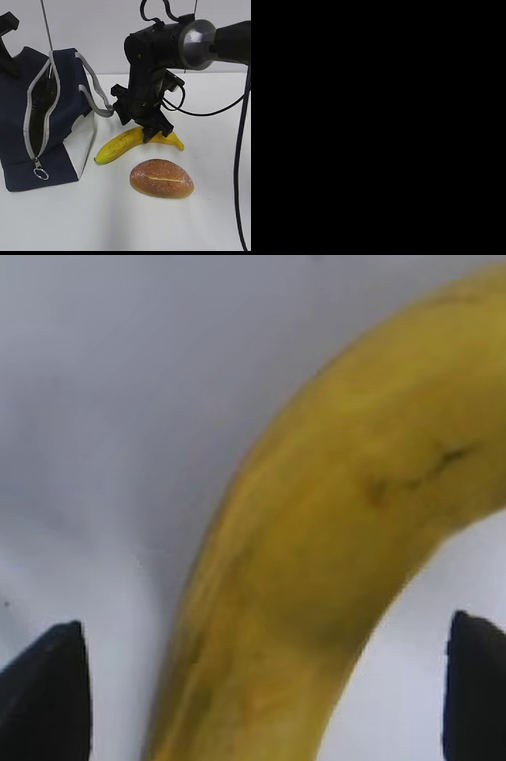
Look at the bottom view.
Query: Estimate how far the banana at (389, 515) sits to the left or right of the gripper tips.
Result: That's 2 cm right.
